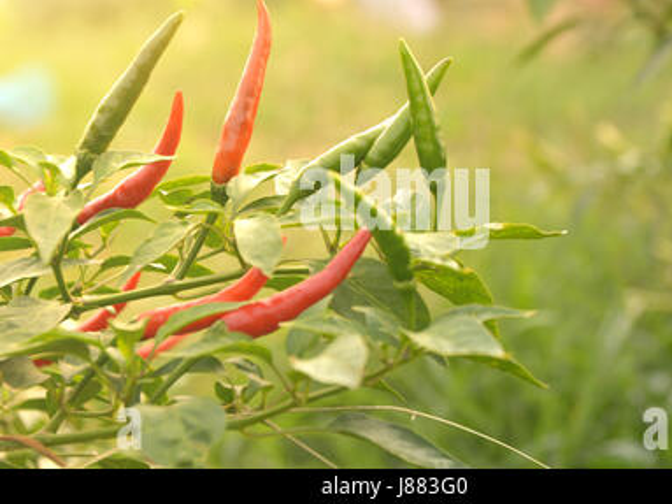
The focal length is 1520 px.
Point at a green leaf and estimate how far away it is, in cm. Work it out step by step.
Location: (393, 441)
Edges: (336, 418), (464, 466)
Apparent size = sqrt((464 - 336)**2 + (466 - 418)**2) = 137 px
True size ~ 4.1 cm
Distance = focal length * true size / apparent size = 1520 * 4.1 / 137 = 45.5 cm
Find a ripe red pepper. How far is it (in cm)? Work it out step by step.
Location: (283, 299)
Edges: (141, 357), (369, 241)
Apparent size = sqrt((369 - 141)**2 + (357 - 241)**2) = 256 px
True size ~ 7.5 cm
Distance = focal length * true size / apparent size = 1520 * 7.5 / 256 = 44.5 cm
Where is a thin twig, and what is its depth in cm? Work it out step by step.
Location: (427, 417)
Edges: (290, 410), (550, 468)
Apparent size = sqrt((550 - 290)**2 + (468 - 410)**2) = 266 px
True size ~ 8.4 cm
Distance = focal length * true size / apparent size = 1520 * 8.4 / 266 = 48.0 cm
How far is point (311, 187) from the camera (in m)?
0.463
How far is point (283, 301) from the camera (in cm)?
44.7
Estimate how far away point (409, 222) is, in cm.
46.2
